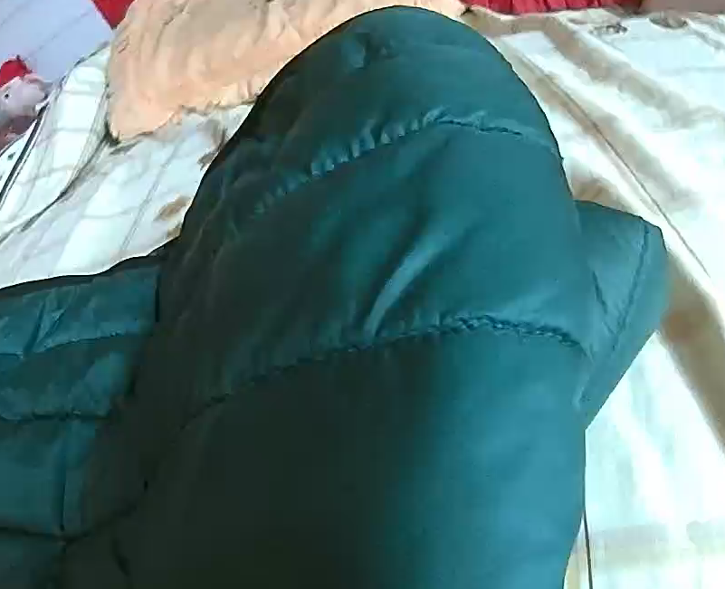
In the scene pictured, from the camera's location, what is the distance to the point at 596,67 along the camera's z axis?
434mm

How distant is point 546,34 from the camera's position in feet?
1.763

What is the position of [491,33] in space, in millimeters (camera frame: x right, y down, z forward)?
(176, -345, 659)

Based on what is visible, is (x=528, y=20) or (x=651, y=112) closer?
(x=651, y=112)

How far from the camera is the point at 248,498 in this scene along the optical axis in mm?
82

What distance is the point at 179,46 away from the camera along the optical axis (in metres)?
0.928

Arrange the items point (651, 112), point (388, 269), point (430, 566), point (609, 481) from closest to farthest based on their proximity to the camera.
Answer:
point (430, 566)
point (388, 269)
point (609, 481)
point (651, 112)

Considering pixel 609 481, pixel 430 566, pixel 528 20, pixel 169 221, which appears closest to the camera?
pixel 430 566

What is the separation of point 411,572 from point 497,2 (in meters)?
0.884

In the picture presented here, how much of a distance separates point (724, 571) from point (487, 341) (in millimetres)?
143

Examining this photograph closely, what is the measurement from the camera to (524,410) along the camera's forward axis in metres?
0.081

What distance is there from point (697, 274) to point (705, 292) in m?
0.012

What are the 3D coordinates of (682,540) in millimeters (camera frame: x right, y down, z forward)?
(115, 74, 157)

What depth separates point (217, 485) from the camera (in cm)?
8.7

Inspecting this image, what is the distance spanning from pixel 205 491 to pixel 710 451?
18.6cm

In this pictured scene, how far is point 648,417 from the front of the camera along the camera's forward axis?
0.198 metres

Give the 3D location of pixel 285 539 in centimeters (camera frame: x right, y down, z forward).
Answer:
(-1.1, 3.5, 7.4)

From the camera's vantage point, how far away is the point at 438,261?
9.3 cm

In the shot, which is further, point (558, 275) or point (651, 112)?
point (651, 112)

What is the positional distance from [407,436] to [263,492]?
0.025 m

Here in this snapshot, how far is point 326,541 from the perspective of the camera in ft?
0.234

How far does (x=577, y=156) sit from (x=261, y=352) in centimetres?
28.6

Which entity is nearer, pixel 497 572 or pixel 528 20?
pixel 497 572
